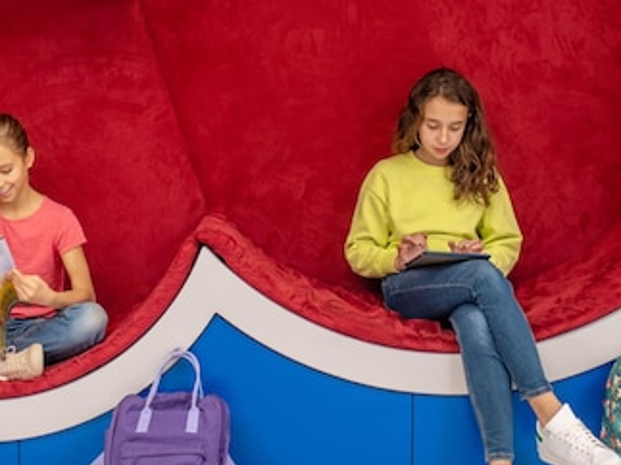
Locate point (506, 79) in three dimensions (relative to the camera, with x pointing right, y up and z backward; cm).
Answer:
(57, 44, -332)

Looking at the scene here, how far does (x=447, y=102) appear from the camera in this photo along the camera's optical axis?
2977mm

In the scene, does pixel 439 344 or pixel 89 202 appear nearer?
pixel 439 344

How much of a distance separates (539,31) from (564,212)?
531 mm

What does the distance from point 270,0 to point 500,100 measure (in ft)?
2.40

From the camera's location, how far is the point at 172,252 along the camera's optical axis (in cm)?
333

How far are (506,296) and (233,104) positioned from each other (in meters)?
1.04

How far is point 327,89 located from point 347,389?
3.17 ft

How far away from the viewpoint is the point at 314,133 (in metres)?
3.34

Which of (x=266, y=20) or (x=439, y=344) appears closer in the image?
(x=439, y=344)

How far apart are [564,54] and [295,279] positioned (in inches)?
41.9

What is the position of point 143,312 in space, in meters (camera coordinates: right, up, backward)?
(-0.40, -0.19, -2.77)

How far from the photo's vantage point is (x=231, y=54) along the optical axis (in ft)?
10.8

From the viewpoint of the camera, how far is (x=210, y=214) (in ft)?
10.6

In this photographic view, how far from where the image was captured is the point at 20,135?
9.69 ft

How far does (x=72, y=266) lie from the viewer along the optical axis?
3.01 metres

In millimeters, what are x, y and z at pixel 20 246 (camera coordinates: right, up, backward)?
(-772, -38, -3041)

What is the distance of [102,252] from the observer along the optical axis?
3.32 metres

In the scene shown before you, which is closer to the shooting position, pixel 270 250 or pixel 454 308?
pixel 454 308

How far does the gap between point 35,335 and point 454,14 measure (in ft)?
4.86

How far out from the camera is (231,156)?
3.34 metres
